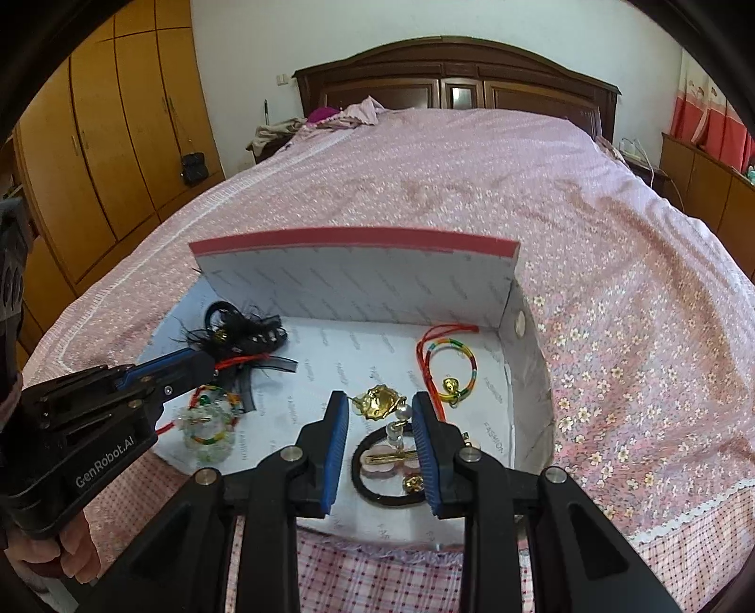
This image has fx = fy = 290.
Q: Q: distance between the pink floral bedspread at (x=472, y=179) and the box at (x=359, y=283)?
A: I get 40.0 cm.
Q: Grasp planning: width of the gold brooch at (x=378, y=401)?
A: About 2.0 cm across.
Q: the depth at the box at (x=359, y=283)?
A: Maybe 21.6 cm.
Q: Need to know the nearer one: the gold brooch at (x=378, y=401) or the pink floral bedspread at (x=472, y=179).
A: Pretty sure it's the gold brooch.
